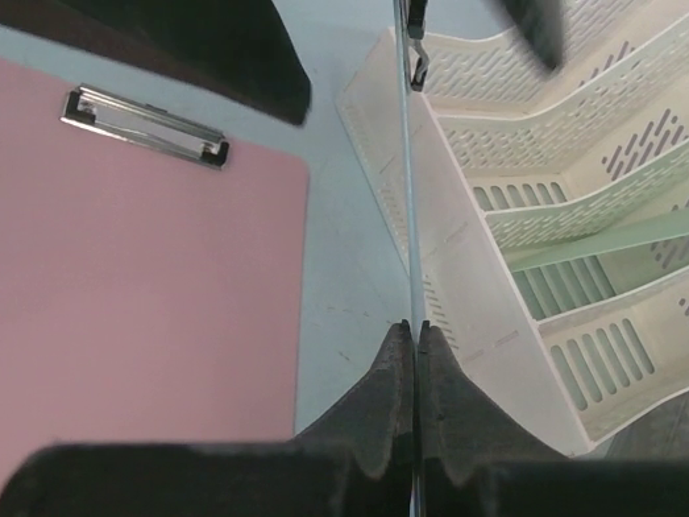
**Find the real distance, not the image one, between the spot at (218, 136) and the spot at (679, 286). No need to be exact. Tell me briefly.**
Straight-line distance, the spot at (218, 136) to the spot at (679, 286): 426 mm.

**So how far away from us is the spot at (218, 136) in this picture? No need to be exact. Tell me briefly.**
The spot at (218, 136) is at a depth of 408 mm.

**What depth would a depth sensor at the camera report for the spot at (189, 166)? No need to be exact. Tell me briefly.**
The range from the camera to the spot at (189, 166) is 393 mm.

**Give me the difference in range between the spot at (679, 286) and the spot at (144, 334), the first being farther. No need to be exact. Tell me briefly.**
In this image, the spot at (679, 286) is behind the spot at (144, 334) by roughly 170 mm.

**Where along the depth axis is the spot at (468, 280), counting from the camera? No need to be exact. Tell me briefly.**
The spot at (468, 280) appears at a camera distance of 383 mm.

